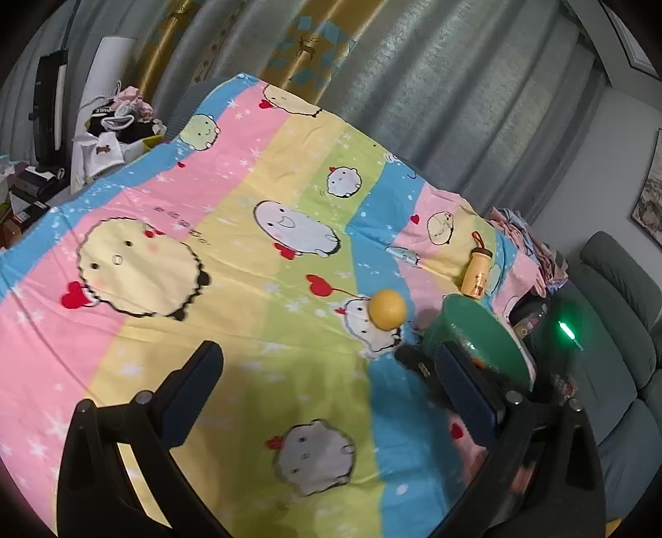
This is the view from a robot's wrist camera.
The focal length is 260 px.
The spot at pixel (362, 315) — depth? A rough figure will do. 0.34m
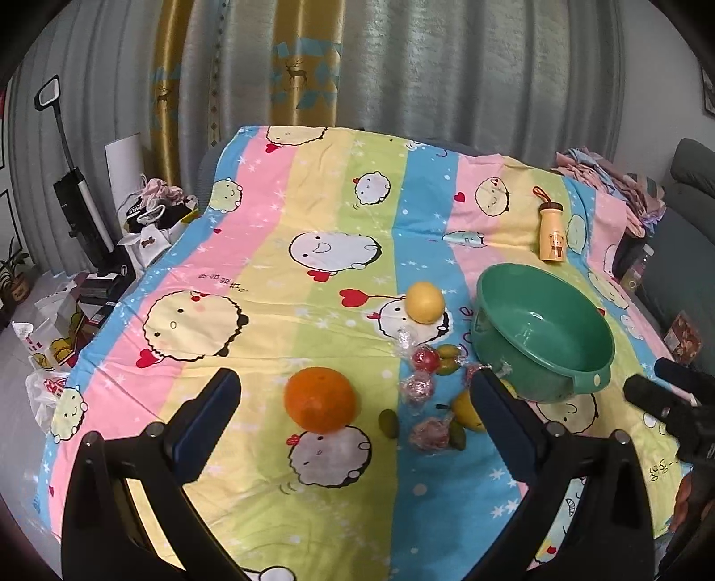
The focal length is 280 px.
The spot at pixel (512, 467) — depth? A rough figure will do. 0.06m
